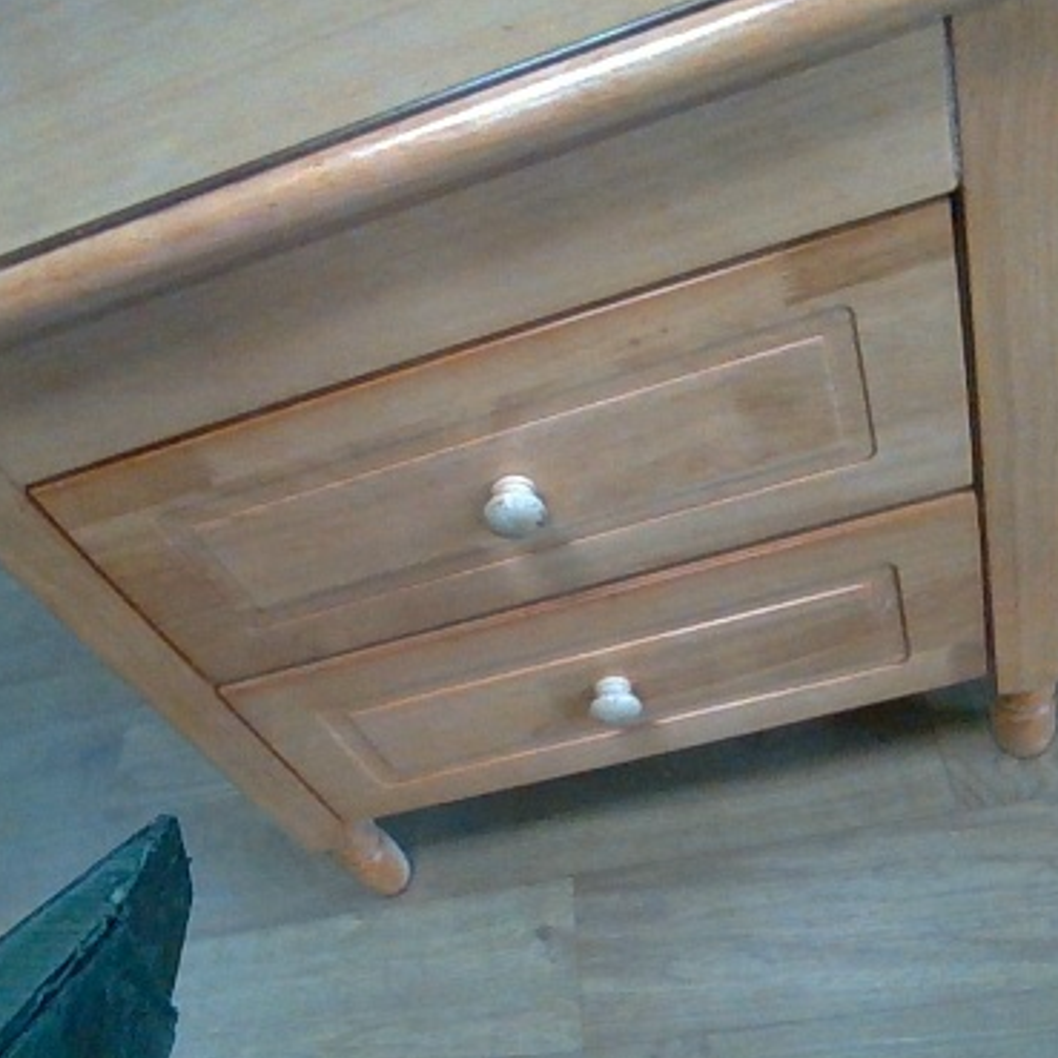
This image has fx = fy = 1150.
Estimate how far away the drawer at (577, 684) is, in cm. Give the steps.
True size: about 36.5 cm
Endpoints: (288, 758), (980, 582)
Apparent size = sqrt((980 - 288)^2 + (758 - 582)^2) = 714 px
Depth = focal length * true size / apparent size = 1150 * 36.5 / 714 = 58.8 cm
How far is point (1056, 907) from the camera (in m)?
0.615
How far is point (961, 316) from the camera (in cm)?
42.5
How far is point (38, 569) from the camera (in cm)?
49.4
